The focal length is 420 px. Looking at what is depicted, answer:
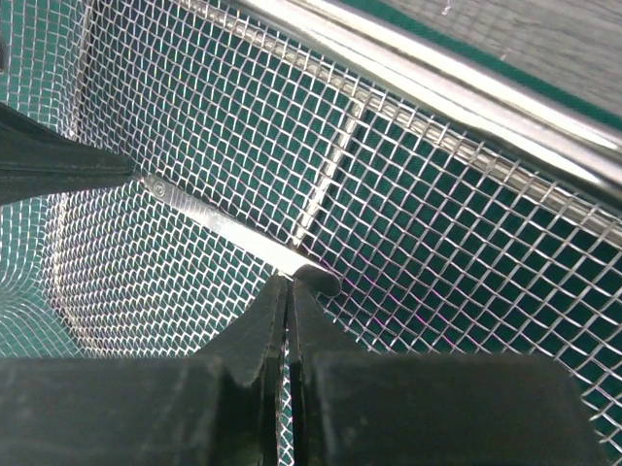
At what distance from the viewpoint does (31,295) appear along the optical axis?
26.7cm

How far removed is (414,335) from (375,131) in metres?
0.06

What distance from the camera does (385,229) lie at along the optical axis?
0.430 ft

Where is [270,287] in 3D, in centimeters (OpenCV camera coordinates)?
(-1.3, 1.7, 13.1)

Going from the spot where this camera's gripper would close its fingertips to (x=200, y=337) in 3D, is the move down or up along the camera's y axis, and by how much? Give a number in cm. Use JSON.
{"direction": "down", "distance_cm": 2.8}

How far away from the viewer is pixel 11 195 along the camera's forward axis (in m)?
0.15

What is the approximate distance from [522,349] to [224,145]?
0.12 meters

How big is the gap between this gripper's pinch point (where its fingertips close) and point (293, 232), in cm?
2.0

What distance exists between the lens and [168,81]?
0.582 ft

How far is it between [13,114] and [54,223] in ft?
0.31

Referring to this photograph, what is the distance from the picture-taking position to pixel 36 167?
15.7cm

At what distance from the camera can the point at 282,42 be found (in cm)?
14.0

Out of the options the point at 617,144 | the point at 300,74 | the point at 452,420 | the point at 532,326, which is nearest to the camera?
the point at 452,420

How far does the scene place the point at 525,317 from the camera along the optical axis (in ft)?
0.37

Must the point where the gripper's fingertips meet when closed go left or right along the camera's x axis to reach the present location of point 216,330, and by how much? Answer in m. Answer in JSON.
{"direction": "left", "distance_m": 0.033}

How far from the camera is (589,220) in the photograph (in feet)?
0.33

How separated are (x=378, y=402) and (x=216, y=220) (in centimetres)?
14.7

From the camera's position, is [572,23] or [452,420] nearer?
[452,420]

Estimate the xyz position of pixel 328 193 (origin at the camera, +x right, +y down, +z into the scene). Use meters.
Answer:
(0.006, -0.013, 0.141)

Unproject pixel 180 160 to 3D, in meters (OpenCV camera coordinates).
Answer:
(-0.057, -0.031, 0.181)

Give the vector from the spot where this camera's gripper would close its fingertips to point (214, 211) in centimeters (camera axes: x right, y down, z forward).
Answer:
(-3.1, -2.9, 2.3)

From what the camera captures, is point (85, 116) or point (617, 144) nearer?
point (617, 144)

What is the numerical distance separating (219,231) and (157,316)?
2.63 inches

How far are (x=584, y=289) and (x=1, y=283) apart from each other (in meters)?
0.30

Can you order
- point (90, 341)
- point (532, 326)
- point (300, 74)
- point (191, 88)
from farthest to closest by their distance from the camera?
1. point (90, 341)
2. point (191, 88)
3. point (300, 74)
4. point (532, 326)

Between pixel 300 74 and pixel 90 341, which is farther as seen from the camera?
pixel 90 341

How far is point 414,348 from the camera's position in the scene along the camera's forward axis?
133 millimetres
